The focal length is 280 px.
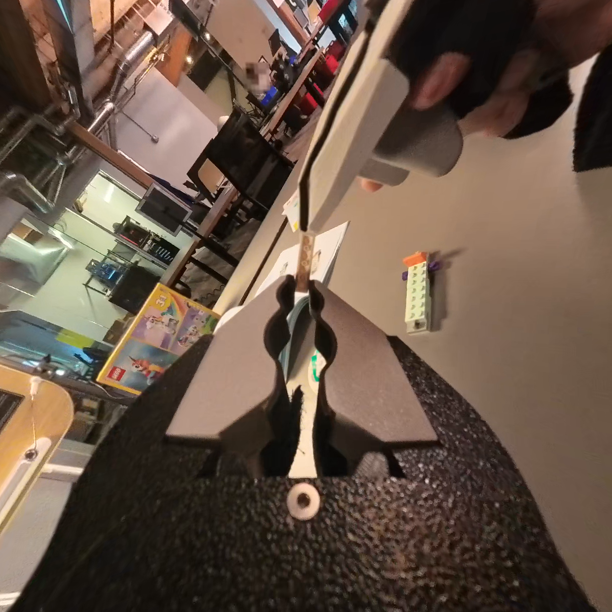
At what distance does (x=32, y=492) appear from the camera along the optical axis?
11.521ft

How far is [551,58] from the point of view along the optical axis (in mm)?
135

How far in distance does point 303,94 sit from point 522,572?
19.261 feet

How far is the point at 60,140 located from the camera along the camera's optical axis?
410.4 cm

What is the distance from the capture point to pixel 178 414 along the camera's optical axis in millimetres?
68

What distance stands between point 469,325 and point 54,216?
640.0cm

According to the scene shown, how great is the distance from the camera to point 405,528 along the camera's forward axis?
0.151 feet

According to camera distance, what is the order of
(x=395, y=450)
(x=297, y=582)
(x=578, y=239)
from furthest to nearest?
(x=578, y=239) → (x=395, y=450) → (x=297, y=582)

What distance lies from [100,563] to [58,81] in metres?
5.55

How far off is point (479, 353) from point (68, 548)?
0.20 m

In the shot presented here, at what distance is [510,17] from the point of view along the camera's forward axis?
0.10 metres

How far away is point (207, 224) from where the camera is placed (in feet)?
8.02

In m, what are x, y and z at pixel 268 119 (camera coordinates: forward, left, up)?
(3.076, 0.419, 2.068)

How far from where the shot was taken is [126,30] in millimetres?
4546

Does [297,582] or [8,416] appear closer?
[297,582]

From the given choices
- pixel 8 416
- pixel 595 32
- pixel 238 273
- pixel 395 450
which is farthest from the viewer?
pixel 238 273

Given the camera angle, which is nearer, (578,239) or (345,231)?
(578,239)

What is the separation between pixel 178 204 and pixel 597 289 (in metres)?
2.26

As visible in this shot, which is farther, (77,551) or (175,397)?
(175,397)

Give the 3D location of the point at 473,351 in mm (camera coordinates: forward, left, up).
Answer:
(182, -109, -30)

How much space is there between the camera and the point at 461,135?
12.7 centimetres

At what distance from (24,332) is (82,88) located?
13.342 ft

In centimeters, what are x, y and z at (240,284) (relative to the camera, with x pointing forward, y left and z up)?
(61.6, 14.8, 4.7)
